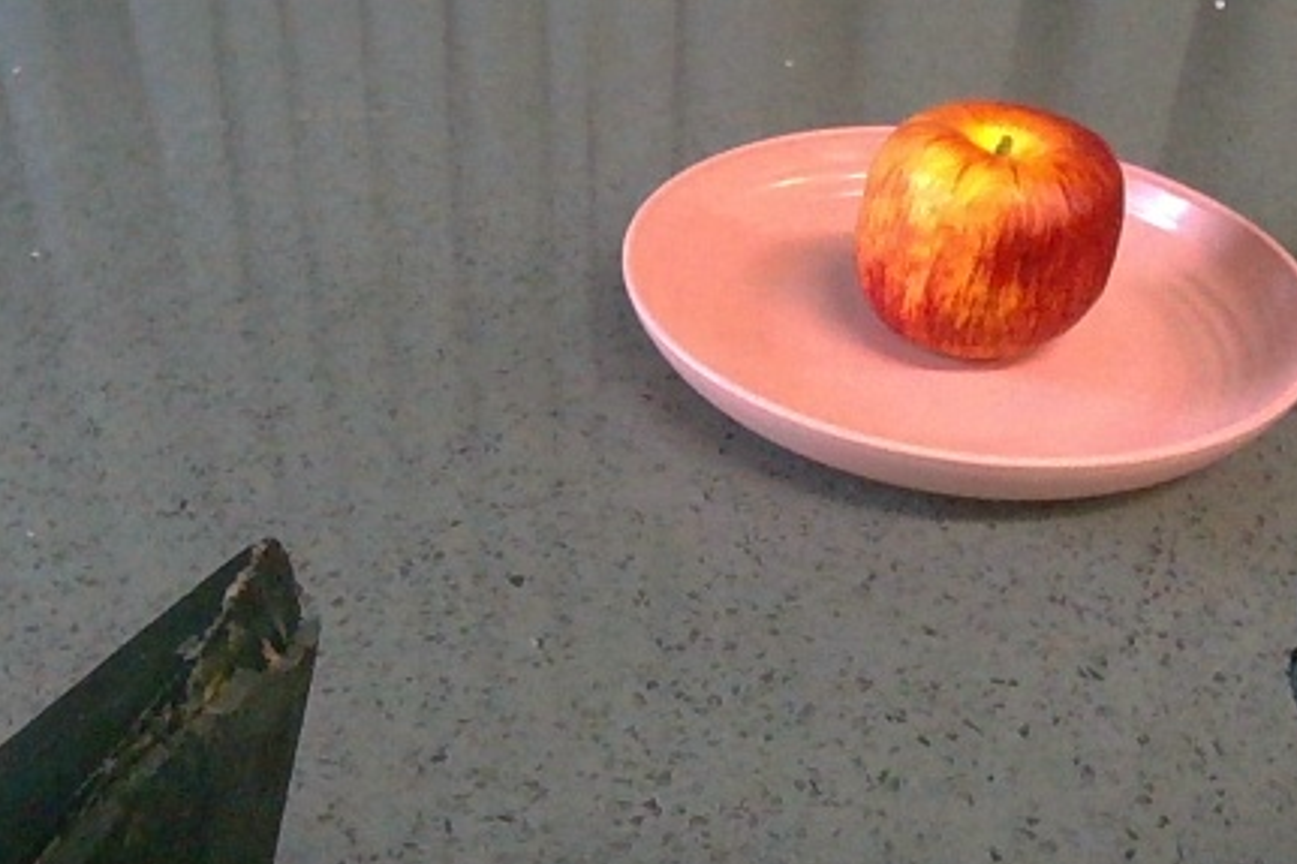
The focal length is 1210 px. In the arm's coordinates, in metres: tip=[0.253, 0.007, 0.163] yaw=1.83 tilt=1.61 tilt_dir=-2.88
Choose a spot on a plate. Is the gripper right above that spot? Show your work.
Plate: at (747, 287)
Going straight down, the gripper lands: below the image
Offset right in the image ~ 0.017 m
Offset up in the image ~ 0.248 m
Image right, in the arm's axes = (cos(yaw), sin(yaw)) = (cos(1.83), sin(1.83)) = (-0.256, 0.967)
Image up, in the arm's axes = (-sin(yaw), cos(yaw)) = (-0.967, -0.256)
Move = offset right * image right + offset up * image up = 0.017 * (-0.256, 0.967) + 0.248 * (-0.967, -0.256) = (-0.244, -0.047) m
Target = tip + move = (0.253, 0.007) + (-0.244, -0.047) = (0.009, -0.040) m
Distance to move = sqrt((-0.244)**2 + (-0.047)**2) = 0.248 m
Lined up (within 0.02 m)? 0.248 >= 0.02, so no
